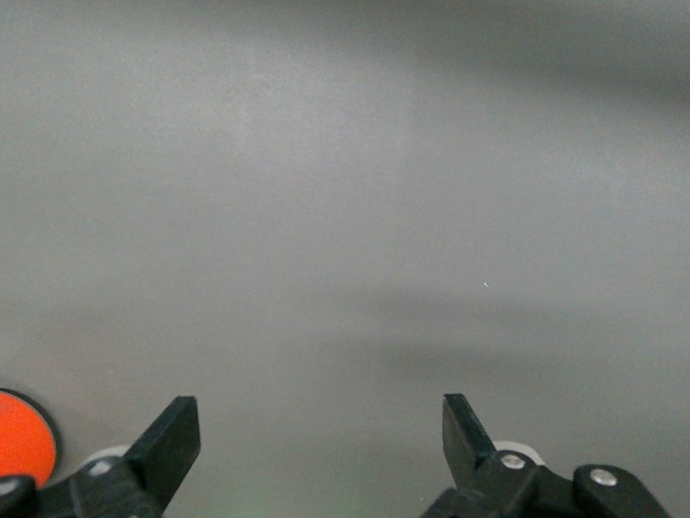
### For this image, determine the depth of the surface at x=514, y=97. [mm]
533

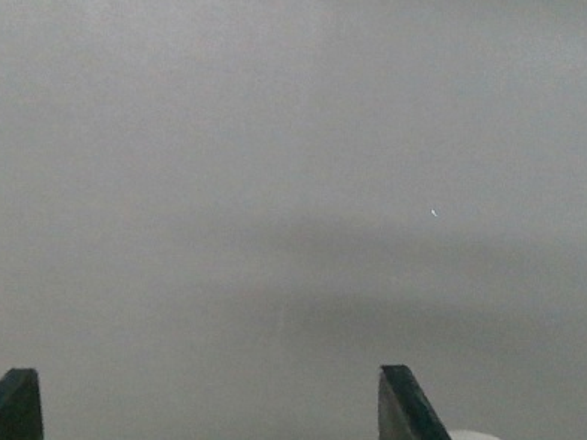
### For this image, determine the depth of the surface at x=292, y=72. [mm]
547

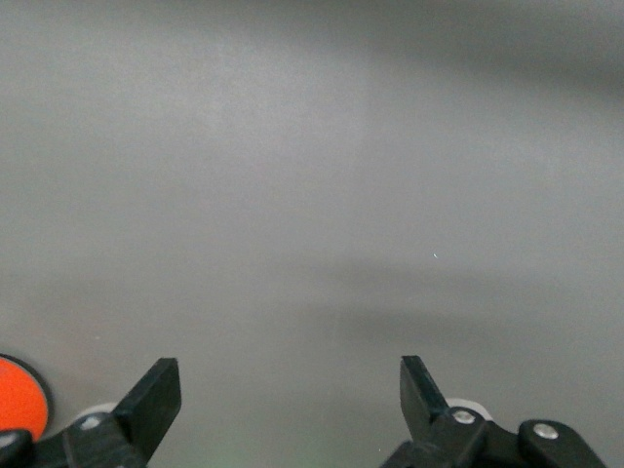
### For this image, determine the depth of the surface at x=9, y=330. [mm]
602

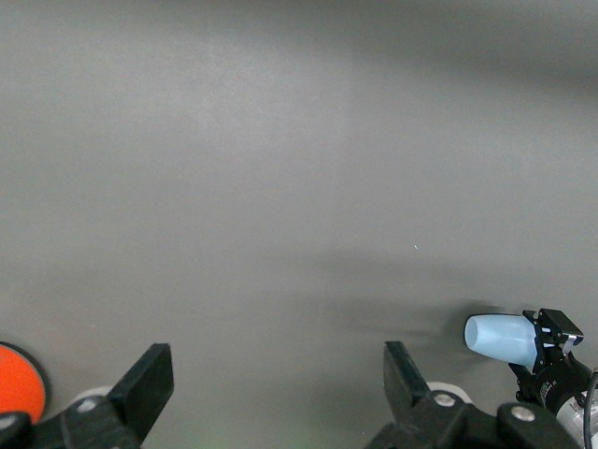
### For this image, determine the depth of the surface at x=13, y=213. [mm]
569

